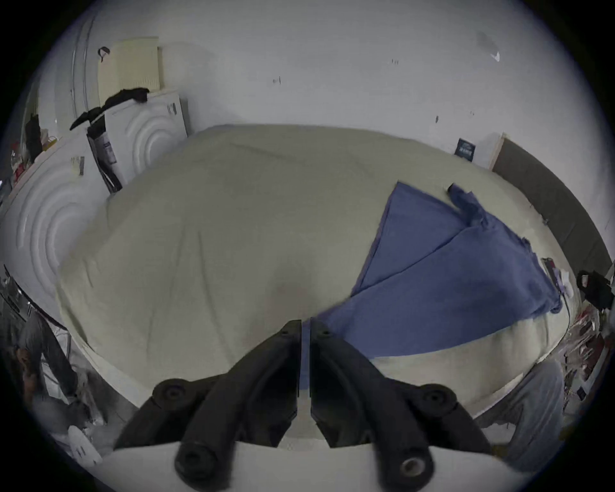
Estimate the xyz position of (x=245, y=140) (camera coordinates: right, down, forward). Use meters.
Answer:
(-0.234, -0.401, 0.585)

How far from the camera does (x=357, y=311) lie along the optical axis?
0.623 feet

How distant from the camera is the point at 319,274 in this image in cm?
22.5

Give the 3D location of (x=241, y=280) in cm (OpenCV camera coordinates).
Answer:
(-8.4, 4.2, 21.6)

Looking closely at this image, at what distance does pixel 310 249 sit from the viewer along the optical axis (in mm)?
250

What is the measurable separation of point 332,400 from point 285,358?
3.1cm

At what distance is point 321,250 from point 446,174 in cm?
61.8

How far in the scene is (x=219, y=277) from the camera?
0.22 metres

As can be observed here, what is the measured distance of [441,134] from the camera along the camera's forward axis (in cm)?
80.7

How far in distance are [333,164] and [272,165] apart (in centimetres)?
15.5

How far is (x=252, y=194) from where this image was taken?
1.090 feet

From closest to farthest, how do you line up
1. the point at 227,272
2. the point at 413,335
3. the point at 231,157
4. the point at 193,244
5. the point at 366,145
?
the point at 413,335 → the point at 227,272 → the point at 193,244 → the point at 231,157 → the point at 366,145

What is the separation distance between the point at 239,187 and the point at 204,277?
21.4cm

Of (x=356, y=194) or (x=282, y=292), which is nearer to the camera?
(x=282, y=292)

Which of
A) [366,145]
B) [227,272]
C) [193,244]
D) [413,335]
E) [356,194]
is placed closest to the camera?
[413,335]

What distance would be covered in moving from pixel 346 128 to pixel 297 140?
1.303 ft

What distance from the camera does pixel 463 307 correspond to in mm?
184

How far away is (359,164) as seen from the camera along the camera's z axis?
0.45 metres

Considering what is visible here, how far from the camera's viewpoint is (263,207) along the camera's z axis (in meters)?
0.31

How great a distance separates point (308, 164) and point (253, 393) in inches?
18.12

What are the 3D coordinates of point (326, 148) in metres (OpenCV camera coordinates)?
(0.060, -0.313, 0.523)

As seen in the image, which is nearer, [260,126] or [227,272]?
[227,272]

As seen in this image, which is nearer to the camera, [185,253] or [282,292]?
[282,292]
